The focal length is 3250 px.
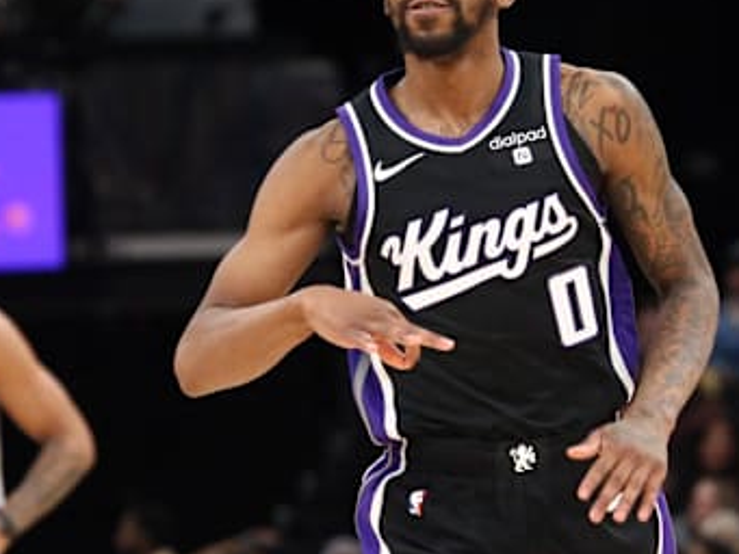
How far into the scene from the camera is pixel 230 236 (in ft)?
57.0

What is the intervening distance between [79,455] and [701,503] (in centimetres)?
609

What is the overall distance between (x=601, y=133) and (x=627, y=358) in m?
0.45

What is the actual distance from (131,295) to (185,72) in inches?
48.7

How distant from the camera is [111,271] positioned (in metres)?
17.5

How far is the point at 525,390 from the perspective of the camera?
6367 millimetres

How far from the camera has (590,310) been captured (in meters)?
6.44

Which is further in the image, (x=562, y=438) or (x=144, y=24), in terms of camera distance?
(x=144, y=24)

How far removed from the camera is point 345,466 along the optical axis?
58.3 ft

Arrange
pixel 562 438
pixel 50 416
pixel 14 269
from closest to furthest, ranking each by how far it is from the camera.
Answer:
pixel 562 438, pixel 50 416, pixel 14 269

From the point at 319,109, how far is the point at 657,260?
35.0 ft

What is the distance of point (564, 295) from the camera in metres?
6.42

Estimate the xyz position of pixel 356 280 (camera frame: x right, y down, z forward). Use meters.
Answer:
(-0.03, 0.01, 6.48)

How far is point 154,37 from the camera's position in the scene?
17889 mm

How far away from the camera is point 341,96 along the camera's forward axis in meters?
17.6

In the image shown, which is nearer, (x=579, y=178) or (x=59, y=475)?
(x=579, y=178)

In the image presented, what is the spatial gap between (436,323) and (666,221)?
0.52m

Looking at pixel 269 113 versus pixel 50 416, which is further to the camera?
pixel 269 113

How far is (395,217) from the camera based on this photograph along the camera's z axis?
639 cm

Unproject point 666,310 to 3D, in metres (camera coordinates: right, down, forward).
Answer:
(0.59, 0.07, 6.48)

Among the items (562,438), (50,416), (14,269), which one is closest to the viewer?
(562,438)

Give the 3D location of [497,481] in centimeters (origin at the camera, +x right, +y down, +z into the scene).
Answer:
(25, 40, 633)

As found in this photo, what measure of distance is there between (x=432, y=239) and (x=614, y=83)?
0.51 meters
